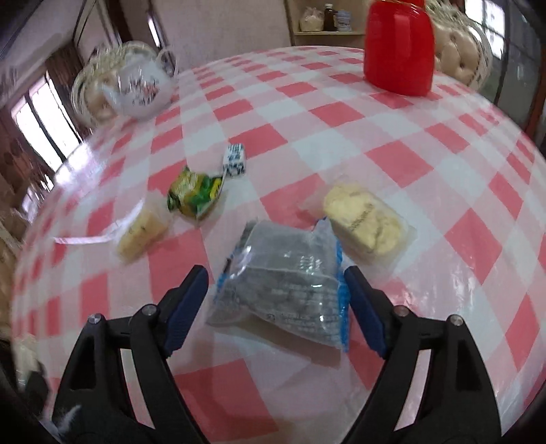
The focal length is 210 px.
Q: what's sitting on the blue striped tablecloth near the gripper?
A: The striped cloth is red and white, not blue, and a brown item in clear plastic wrap sits on it near the gripper.
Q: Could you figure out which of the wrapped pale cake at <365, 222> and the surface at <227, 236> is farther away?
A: The surface at <227, 236>.
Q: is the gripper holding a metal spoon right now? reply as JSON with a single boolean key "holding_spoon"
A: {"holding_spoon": false}
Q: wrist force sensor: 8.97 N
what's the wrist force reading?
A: 8.97 N
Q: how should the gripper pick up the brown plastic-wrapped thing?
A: Gently by the sides, don't squash it.
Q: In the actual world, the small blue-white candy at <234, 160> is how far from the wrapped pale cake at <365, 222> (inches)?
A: 5.0 in.
